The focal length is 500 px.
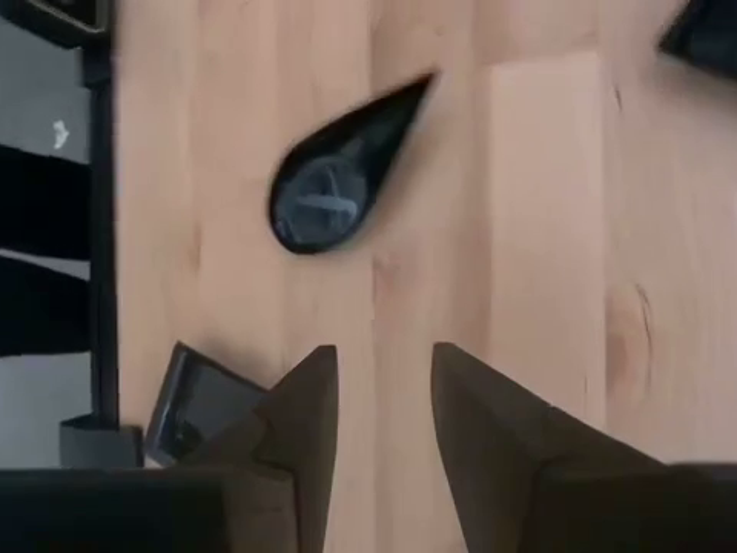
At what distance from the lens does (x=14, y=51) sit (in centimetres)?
130.2

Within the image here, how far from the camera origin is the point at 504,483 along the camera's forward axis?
0.070 m

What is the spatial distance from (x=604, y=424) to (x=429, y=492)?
73 mm

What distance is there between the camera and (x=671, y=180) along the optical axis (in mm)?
182

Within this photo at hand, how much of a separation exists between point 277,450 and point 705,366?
0.571 feet

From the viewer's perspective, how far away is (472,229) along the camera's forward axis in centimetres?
20.3

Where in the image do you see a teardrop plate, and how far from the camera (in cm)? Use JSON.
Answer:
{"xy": [341, 160], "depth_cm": 20.4}

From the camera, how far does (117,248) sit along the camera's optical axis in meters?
0.261

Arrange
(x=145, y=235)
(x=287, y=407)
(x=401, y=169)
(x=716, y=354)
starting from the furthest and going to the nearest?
(x=145, y=235), (x=401, y=169), (x=716, y=354), (x=287, y=407)

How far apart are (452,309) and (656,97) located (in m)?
0.106

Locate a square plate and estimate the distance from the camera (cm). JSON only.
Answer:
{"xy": [194, 403], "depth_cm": 22.9}

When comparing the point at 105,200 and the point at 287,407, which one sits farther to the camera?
the point at 105,200

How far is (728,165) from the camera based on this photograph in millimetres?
177

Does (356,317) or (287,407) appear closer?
(287,407)

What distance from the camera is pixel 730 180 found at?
0.177 m

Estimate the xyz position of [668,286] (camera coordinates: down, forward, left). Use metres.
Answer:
(0.004, 0.182, -0.106)

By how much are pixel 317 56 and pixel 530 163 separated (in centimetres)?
10.7

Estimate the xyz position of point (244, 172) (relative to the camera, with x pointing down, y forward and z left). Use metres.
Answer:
(-0.050, 0.237, 0.060)

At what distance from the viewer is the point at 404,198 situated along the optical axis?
0.212 metres
